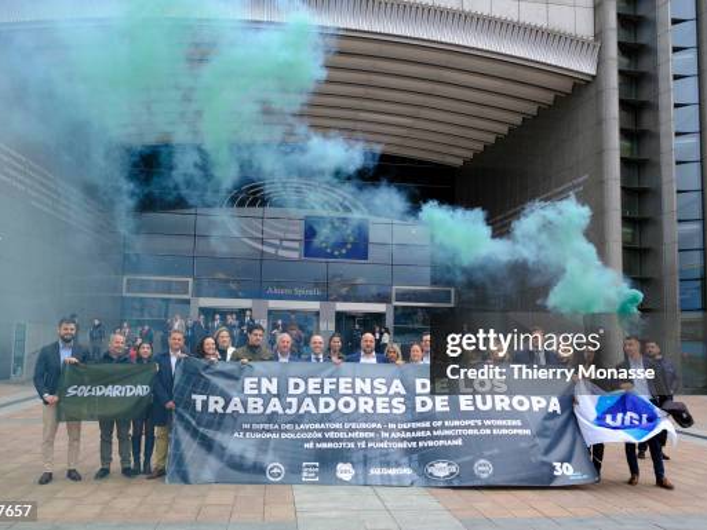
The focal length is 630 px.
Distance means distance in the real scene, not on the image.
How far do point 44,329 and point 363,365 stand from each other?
13707 millimetres

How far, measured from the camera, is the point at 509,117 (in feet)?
77.0

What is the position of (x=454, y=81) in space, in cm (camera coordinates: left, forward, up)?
(-337, 2115, 614)

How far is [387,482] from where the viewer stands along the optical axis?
6.58 m

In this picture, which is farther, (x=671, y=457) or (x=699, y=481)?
(x=671, y=457)

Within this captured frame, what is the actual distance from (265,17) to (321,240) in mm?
11577

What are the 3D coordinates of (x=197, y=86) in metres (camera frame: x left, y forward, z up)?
(3.21, 13.01, 3.69)

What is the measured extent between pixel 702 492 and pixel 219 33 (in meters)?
12.0

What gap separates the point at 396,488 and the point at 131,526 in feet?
8.70

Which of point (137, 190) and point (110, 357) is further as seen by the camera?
point (137, 190)

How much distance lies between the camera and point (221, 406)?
6.83 meters

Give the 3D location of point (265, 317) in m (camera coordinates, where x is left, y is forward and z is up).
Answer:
(3.90, 27.93, -2.32)

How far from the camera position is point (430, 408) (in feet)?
22.6

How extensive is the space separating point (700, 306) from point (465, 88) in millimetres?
10205

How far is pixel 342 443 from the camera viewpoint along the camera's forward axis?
6.75 m

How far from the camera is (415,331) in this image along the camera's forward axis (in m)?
29.2

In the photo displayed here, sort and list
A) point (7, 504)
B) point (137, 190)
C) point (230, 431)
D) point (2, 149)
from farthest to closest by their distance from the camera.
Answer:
point (137, 190) > point (2, 149) > point (230, 431) > point (7, 504)

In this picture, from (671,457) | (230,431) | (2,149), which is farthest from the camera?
(2,149)

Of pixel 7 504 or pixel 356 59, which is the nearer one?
pixel 7 504

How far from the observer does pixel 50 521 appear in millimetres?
5182

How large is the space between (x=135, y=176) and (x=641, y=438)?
20083 millimetres

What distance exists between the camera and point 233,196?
2624cm

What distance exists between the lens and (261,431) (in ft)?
22.1
